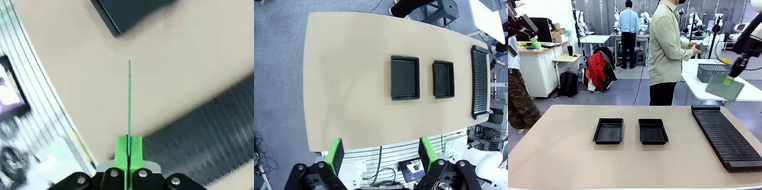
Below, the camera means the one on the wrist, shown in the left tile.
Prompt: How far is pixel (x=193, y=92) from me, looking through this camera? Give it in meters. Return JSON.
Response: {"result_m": 0.463}

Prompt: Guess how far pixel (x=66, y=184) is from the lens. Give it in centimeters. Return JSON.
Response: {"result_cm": 9.5}

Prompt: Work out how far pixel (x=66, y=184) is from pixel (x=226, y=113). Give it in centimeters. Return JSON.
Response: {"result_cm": 41.6}

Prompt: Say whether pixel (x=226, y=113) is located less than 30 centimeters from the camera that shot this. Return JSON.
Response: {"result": false}

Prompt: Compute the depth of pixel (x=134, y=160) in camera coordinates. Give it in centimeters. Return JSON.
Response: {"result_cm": 12.2}

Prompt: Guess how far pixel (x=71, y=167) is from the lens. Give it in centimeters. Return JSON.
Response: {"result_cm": 66.4}

